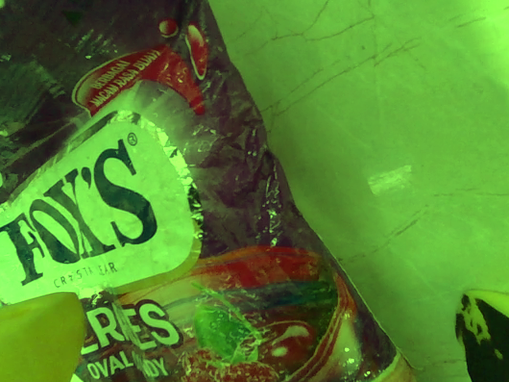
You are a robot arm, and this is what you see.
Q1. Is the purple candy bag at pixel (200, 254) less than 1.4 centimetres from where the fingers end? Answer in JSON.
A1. {"answer": false}

